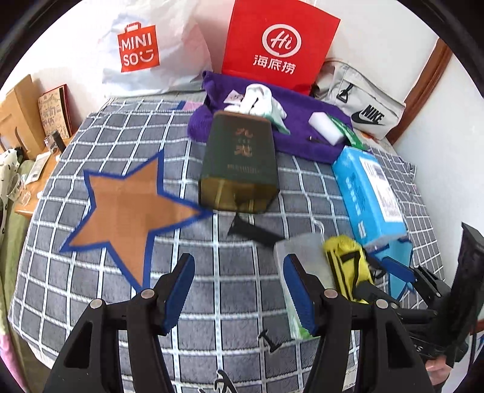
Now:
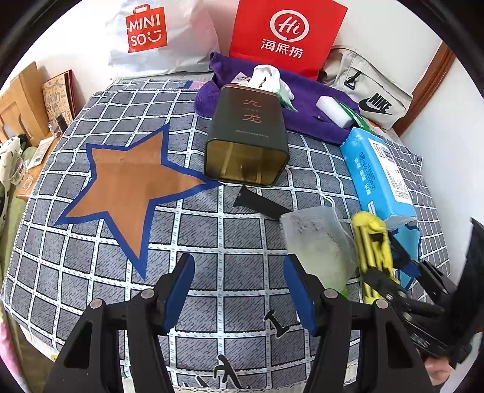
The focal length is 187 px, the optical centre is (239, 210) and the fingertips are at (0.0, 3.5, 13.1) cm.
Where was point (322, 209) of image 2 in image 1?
[311, 236]
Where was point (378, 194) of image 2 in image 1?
[368, 214]
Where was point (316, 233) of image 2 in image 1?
[305, 261]
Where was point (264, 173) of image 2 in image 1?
[256, 201]
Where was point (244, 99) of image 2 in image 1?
[236, 127]
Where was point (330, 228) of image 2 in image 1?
[319, 253]
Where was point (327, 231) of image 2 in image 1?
[316, 257]
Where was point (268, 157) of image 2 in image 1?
[259, 186]
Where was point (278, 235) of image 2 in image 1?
[269, 261]
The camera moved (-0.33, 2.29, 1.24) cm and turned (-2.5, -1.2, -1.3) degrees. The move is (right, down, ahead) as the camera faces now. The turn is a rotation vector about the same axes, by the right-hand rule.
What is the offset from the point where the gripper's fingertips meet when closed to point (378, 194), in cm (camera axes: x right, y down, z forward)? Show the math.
Same point in image 1: (368, 214)
Lens distortion: too large to triangulate
Depth: about 19.8 cm
Right of the camera: about 18.8 cm
Down from the camera: about -2.1 cm
Offset = (right, down, depth) - fingertips = (18.8, -2.1, 19.8) - (0.0, 3.5, 13.1) = (18.8, -5.6, 6.7) cm
Between the fingers? no
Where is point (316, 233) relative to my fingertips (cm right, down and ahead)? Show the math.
Same point in image 1: (305, 261)
Lens distortion: too large to triangulate
Depth: about 16.7 cm
Right of the camera: about 7.4 cm
Down from the camera: about 2.3 cm
Offset = (right, down, depth) - fingertips = (7.4, 2.3, 16.7) - (0.0, 3.5, 13.1) = (7.4, -1.2, 3.6) cm
Between the fingers? no
